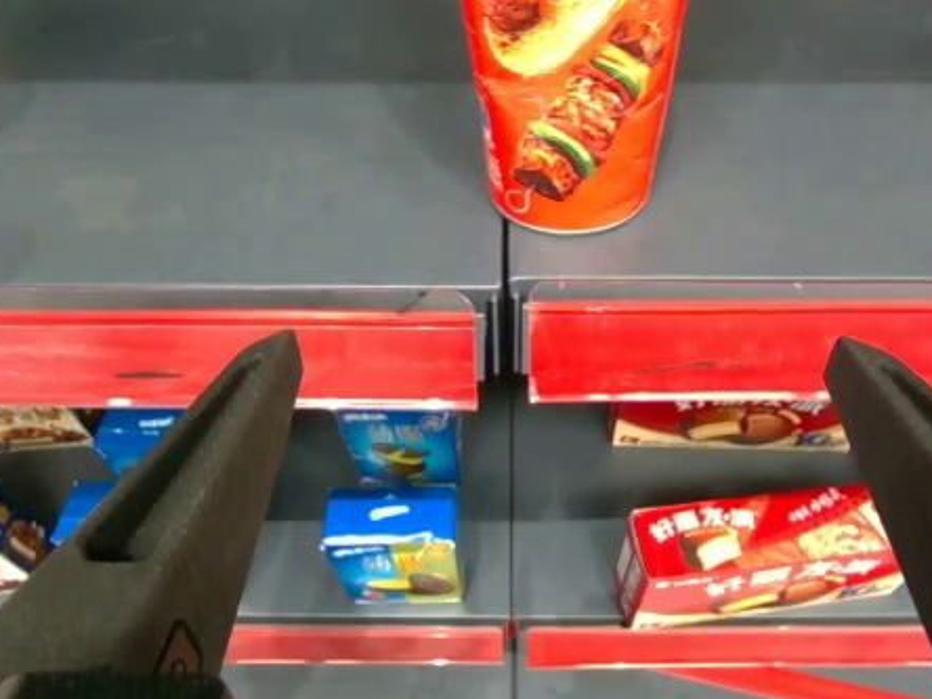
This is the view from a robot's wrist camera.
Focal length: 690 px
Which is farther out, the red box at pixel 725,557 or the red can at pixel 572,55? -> The red box
